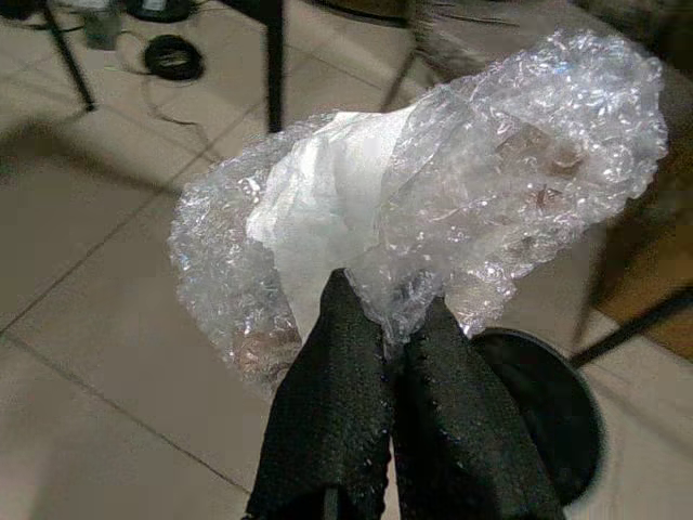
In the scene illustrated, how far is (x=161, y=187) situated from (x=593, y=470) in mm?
908

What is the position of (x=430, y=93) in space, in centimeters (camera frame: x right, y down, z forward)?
(1.9, -3.6, 9.7)

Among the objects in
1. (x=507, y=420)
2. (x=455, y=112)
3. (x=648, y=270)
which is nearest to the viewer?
(x=507, y=420)

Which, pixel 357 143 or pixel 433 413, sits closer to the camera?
pixel 433 413

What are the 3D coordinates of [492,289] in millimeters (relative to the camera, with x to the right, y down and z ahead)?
(32, 8, 97)

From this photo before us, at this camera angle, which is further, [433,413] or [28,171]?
[28,171]

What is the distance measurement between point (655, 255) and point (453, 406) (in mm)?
955

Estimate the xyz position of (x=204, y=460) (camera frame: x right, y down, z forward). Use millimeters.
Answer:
(-229, 334, 706)

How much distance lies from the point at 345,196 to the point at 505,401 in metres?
0.059

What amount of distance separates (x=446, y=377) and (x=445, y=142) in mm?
44

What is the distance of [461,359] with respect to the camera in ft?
0.219

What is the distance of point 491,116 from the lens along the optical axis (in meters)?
0.080

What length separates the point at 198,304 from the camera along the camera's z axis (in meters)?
0.129

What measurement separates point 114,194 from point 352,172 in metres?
0.957

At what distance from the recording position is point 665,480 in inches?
31.95

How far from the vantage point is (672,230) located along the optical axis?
31.95 inches

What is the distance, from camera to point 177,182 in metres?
0.955

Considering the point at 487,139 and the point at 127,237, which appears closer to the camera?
the point at 487,139

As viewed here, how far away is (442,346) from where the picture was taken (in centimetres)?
6.8

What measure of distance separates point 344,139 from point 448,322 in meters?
0.062

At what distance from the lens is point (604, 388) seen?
0.872 metres

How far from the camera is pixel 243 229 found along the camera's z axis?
0.131 meters

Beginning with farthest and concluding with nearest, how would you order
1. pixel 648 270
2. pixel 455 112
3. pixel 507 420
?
pixel 648 270
pixel 455 112
pixel 507 420
